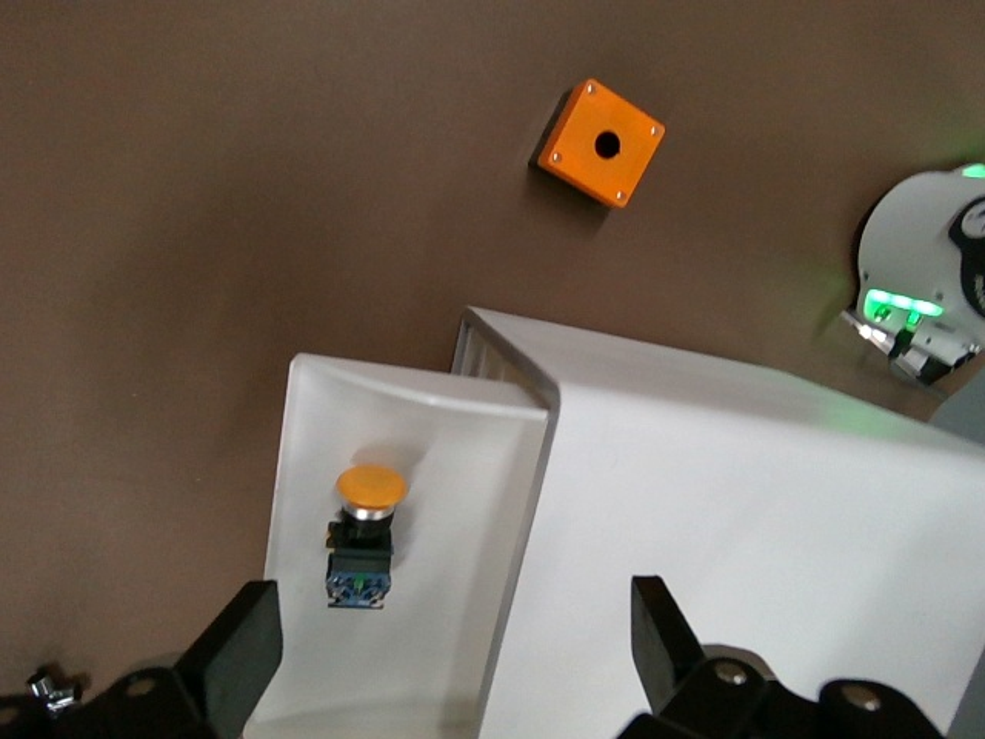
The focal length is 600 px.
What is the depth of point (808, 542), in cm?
34.8
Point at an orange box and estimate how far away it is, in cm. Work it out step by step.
Position in the image: (601, 147)
Endpoints: (558, 119), (645, 166)
Apparent size = √((645 - 558)² + (166 - 119)²) = 99 px
True size ≈ 8.1 cm
Depth = focal length · true size / apparent size = 600 · 8.1 / 99 = 49.1 cm
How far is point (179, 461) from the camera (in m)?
0.546
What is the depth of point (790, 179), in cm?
58.7
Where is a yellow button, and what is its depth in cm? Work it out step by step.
Position in the image: (371, 485)
Endpoints: (337, 487), (407, 487)
Apparent size = 407 - 337 = 70 px
True size ≈ 3.8 cm
Depth = focal length · true size / apparent size = 600 · 3.8 / 70 = 32.6 cm
